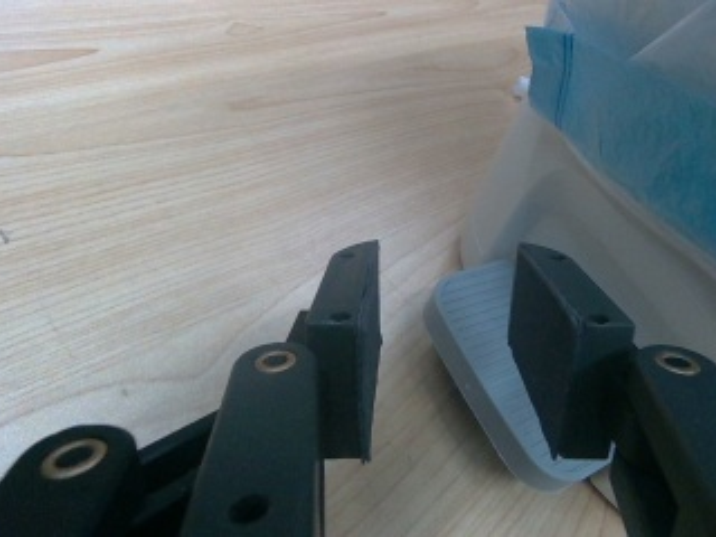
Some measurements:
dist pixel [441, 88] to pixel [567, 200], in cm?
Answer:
17 cm
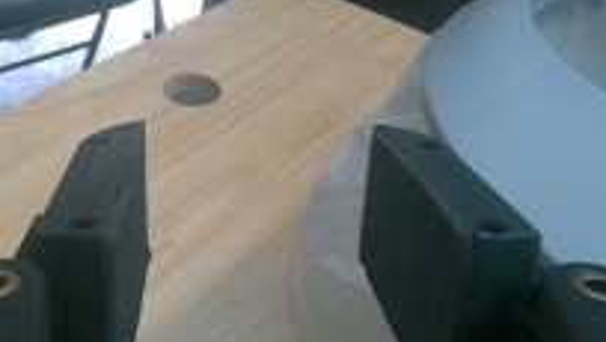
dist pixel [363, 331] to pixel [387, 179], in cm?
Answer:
4 cm
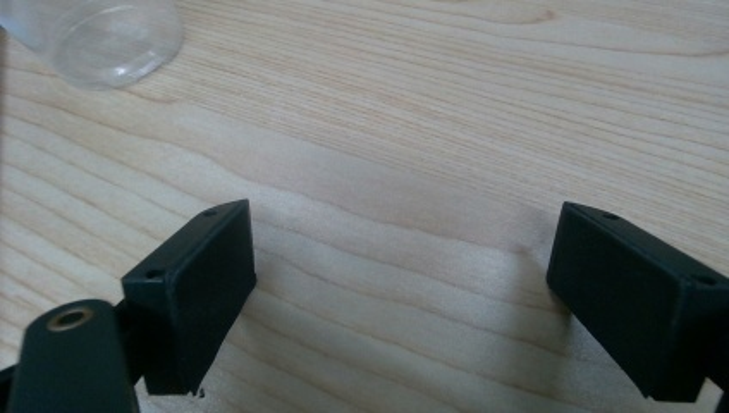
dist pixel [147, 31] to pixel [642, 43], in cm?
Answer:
20 cm
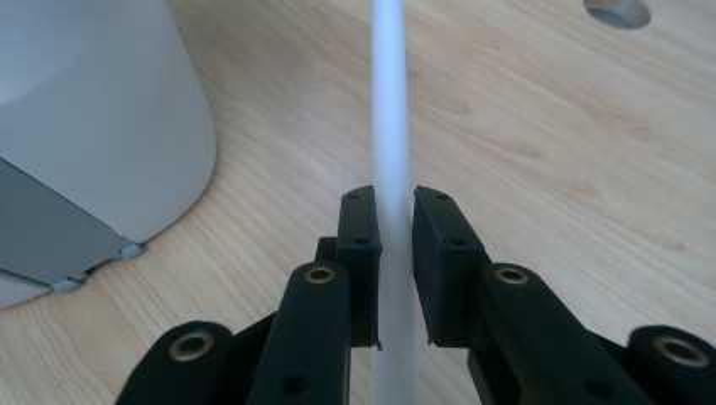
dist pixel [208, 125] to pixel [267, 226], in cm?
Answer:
6 cm
